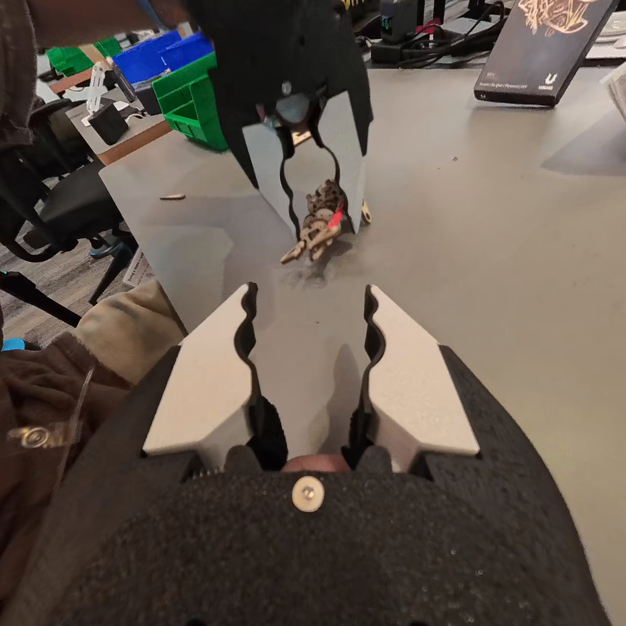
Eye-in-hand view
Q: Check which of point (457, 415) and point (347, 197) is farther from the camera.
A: Point (347, 197).
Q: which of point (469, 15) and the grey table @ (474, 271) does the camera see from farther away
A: Point (469, 15).
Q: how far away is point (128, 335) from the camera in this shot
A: Approximately 0.289 meters.
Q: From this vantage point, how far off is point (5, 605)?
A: Approximately 0.145 meters.
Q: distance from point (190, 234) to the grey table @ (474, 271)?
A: Approximately 0.327 meters.
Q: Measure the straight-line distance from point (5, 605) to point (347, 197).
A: Approximately 0.330 meters.
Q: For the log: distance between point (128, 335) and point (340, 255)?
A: Approximately 0.245 meters.
